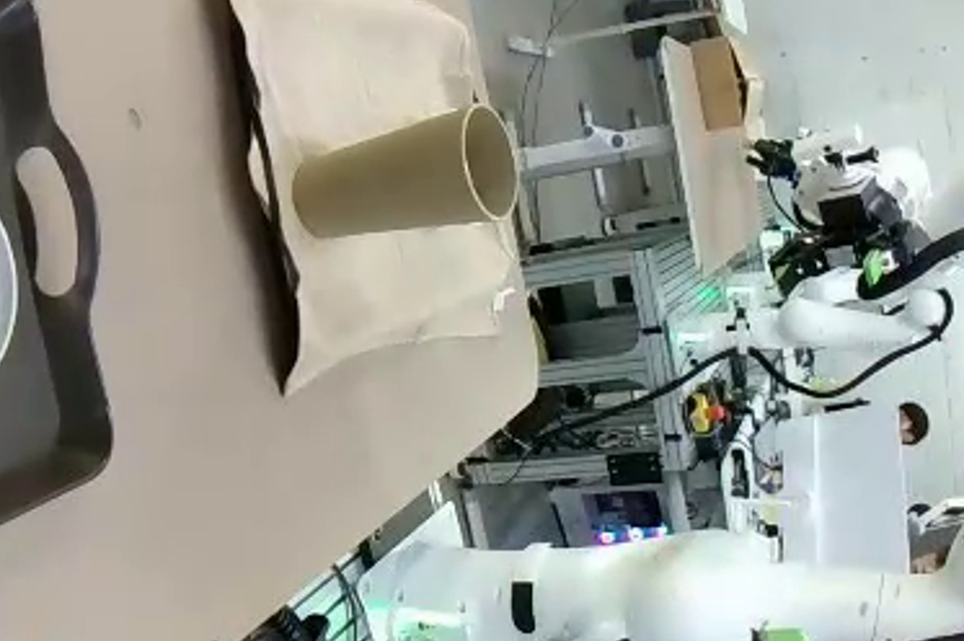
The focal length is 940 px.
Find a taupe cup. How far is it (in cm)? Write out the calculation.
Location: (445, 171)
Edge pixels: (390, 133), (420, 227)
Apparent span = √((420 - 390)² + (227 - 133)²) = 99 px
True span ≈ 7.3 cm
Distance = focal length · true span / apparent span = 940 · 7.3 / 99 = 69.3 cm
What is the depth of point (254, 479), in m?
0.642
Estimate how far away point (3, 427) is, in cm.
43.9
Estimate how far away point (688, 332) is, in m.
2.581
